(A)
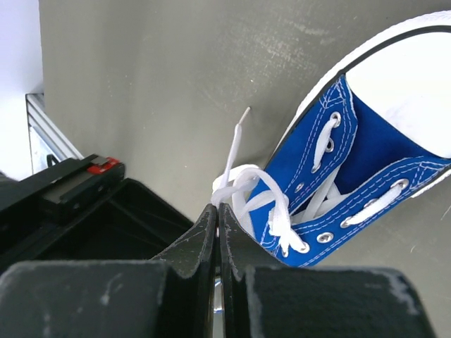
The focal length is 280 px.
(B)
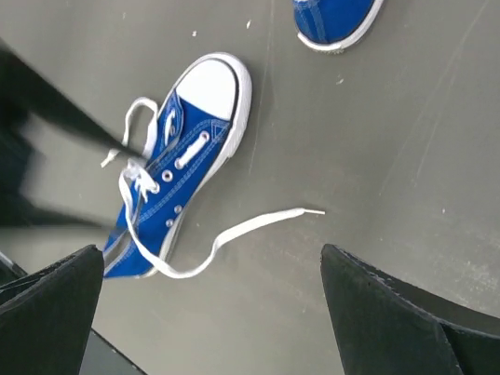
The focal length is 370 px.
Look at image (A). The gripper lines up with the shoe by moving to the right.
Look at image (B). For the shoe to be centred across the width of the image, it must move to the left.
